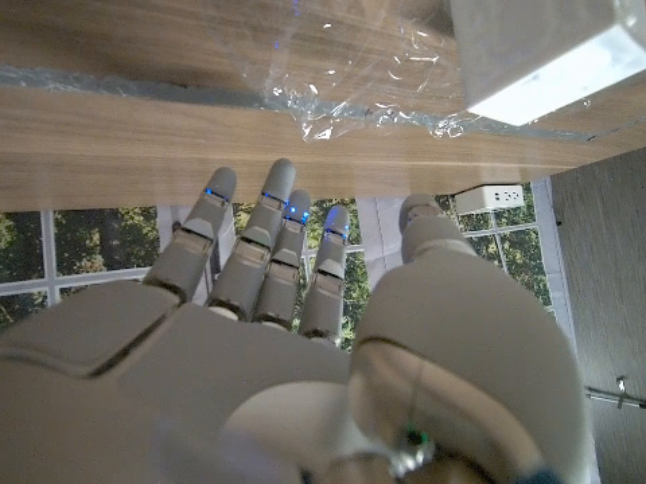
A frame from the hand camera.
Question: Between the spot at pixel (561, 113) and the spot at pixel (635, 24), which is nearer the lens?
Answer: The spot at pixel (635, 24)

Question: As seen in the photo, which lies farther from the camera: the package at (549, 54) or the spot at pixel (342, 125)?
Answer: The spot at pixel (342, 125)

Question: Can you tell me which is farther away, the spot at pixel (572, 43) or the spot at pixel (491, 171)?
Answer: The spot at pixel (491, 171)

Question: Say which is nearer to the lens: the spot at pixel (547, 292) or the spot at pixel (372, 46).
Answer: The spot at pixel (372, 46)

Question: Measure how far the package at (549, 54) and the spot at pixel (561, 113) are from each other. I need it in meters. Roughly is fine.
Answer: 0.26 m

